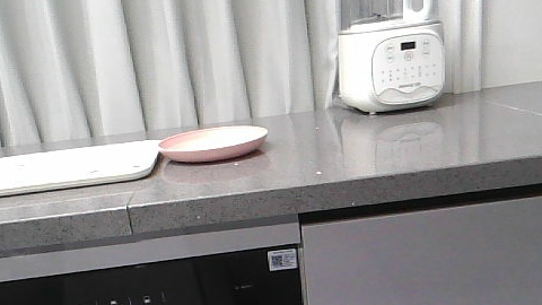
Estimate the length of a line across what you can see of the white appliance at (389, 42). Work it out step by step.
Real span ≈ 21.3 cm
Opposite edges: (339, 42), (443, 42)
Apparent span = 443 - 339 = 104 px
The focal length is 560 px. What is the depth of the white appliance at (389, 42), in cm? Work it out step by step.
Distance from the camera = focal length × real span / apparent span = 560 × 21.3 / 104 = 114.7 cm
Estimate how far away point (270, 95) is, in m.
1.35
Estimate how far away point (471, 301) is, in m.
0.83
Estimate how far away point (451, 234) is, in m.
0.79
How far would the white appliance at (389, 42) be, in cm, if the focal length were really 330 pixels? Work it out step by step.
Distance from the camera = focal length × real span / apparent span = 330 × 21.3 / 104 = 67.6 cm
